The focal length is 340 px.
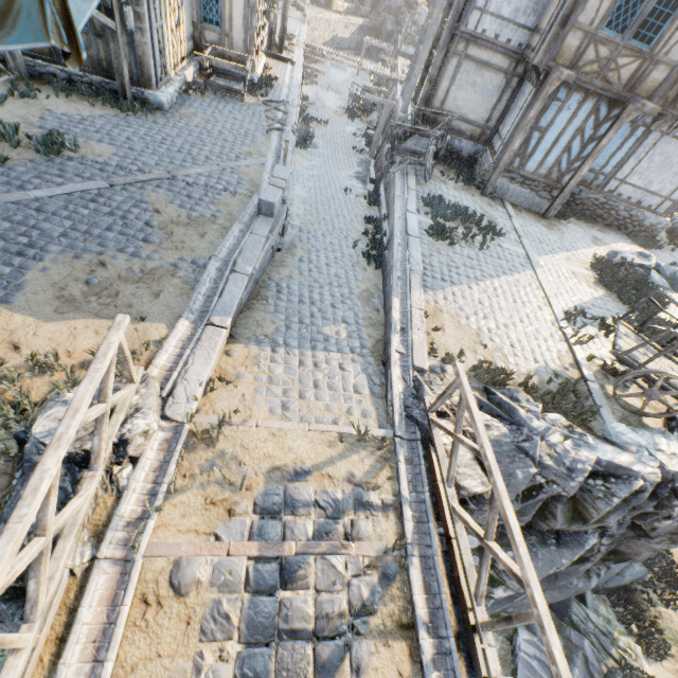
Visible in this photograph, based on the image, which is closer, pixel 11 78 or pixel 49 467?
pixel 49 467

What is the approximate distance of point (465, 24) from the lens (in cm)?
1170

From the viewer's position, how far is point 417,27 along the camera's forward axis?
3816cm

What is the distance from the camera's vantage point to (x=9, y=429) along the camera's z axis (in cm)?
390

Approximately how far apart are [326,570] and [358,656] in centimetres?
79

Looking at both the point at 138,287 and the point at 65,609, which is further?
the point at 138,287

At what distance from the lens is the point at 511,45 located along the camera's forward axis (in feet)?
39.2

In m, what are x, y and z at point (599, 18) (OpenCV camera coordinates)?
(7.35, -9.05, 9.58)

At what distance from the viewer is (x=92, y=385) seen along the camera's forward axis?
10.6 ft

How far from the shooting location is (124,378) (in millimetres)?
4691

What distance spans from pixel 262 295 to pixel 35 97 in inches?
342

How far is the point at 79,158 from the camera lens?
789cm

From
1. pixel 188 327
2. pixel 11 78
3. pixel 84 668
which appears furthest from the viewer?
pixel 11 78

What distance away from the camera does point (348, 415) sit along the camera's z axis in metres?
5.32

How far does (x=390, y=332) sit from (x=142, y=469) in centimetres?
466

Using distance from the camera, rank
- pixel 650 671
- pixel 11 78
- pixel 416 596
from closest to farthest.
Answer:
1. pixel 416 596
2. pixel 11 78
3. pixel 650 671

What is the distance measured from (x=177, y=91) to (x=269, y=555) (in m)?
14.1

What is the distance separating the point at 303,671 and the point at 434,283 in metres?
7.35

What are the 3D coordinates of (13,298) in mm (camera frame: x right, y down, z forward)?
(-4932, -618, 5133)

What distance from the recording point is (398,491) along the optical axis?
461cm

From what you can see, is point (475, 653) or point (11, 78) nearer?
point (475, 653)

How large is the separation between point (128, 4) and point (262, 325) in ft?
32.5

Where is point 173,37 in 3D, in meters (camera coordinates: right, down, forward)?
(-5.50, -10.00, 11.25)
